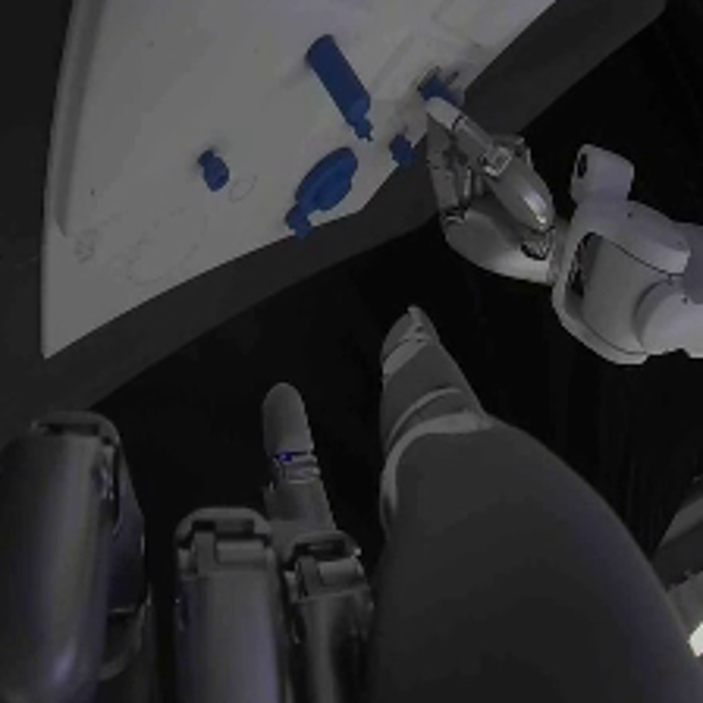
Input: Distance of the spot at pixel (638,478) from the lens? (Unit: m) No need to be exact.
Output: 1.08 m.
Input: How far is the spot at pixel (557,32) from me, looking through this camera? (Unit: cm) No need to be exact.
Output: 40 cm.
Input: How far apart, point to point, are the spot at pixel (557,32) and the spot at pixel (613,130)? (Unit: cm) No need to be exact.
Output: 83 cm.
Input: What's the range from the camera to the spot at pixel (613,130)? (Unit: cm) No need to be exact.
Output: 102 cm.
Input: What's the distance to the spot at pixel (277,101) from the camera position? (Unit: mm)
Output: 221 mm.
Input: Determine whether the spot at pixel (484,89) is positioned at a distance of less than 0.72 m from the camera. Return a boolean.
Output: True
